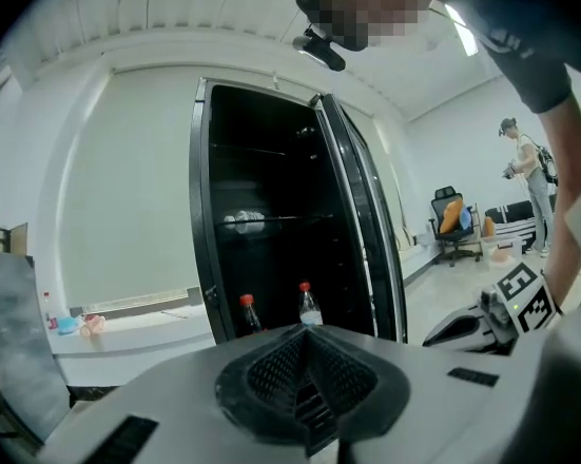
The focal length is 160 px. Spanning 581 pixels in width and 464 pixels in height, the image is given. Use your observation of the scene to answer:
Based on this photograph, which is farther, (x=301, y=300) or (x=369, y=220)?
(x=301, y=300)

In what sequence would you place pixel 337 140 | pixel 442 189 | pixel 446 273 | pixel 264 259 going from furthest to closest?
pixel 442 189, pixel 446 273, pixel 264 259, pixel 337 140

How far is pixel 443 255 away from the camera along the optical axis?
1907mm

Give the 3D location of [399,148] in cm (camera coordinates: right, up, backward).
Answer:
(163.1, 132.3, -199.8)

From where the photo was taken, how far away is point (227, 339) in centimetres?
21.1

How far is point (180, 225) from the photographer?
2.916ft

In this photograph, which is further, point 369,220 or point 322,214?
point 322,214

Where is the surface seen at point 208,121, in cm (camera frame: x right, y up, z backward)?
(-17.1, 22.8, -28.0)

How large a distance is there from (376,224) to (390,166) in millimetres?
2458

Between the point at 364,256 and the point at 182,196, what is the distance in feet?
3.51

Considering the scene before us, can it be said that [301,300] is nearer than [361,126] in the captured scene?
Yes

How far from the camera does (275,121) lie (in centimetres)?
45.7

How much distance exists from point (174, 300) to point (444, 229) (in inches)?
117.41

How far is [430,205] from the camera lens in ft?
7.01

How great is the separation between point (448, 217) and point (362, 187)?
2.30 m

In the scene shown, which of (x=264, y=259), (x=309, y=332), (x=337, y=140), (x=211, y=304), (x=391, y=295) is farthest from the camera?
(x=264, y=259)

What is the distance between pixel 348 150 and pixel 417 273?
1928mm

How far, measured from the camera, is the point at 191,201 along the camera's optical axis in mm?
242

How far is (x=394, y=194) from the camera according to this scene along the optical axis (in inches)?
79.78

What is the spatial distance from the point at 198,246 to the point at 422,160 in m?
3.59

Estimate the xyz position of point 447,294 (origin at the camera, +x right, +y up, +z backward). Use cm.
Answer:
(134.6, -52.2, -94.0)

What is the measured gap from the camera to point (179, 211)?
89.9 cm

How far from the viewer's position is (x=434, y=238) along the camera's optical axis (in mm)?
1853
